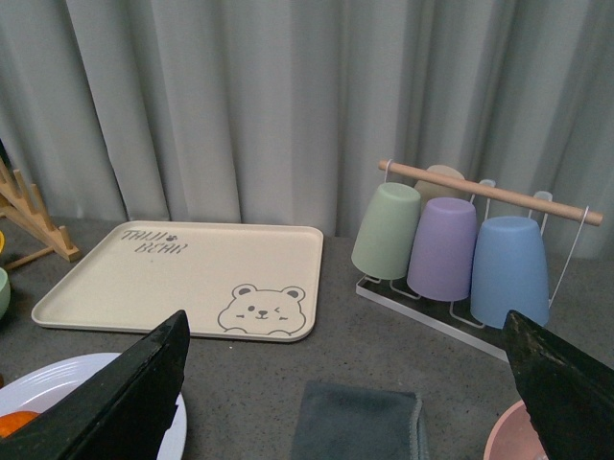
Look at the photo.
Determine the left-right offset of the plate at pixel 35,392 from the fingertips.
That's 0.289 meters to the left.
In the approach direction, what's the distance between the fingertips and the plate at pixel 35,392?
Estimated 0.179 meters.
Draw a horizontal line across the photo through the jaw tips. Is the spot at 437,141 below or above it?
In the photo, the spot at 437,141 is above the jaw tips.
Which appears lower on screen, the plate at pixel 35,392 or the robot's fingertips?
In the image, the plate at pixel 35,392 appears lower than the robot's fingertips.
